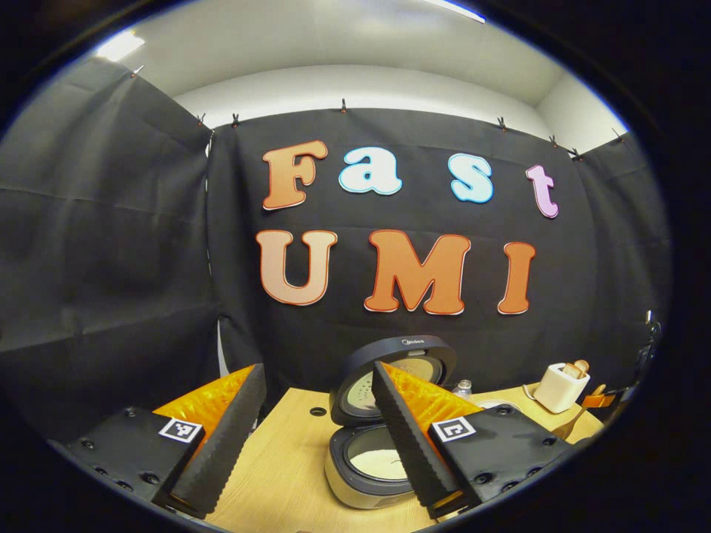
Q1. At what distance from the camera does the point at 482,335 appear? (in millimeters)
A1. 780 millimeters.

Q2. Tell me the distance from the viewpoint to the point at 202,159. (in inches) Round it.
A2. I'd say 32 inches.

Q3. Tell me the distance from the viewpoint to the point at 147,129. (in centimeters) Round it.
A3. Approximately 43 centimeters.

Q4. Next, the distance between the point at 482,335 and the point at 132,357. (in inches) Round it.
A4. Roughly 46 inches.

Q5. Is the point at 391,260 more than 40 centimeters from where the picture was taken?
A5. yes

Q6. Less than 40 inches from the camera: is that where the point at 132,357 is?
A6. yes

